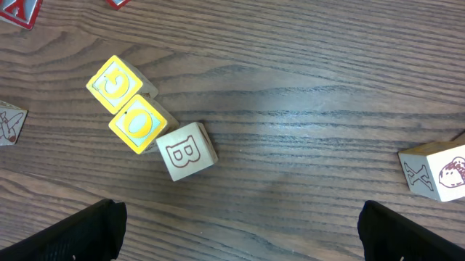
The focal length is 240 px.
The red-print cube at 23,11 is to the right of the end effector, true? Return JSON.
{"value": false}

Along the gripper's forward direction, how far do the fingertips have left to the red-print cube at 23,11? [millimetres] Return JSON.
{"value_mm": 138}

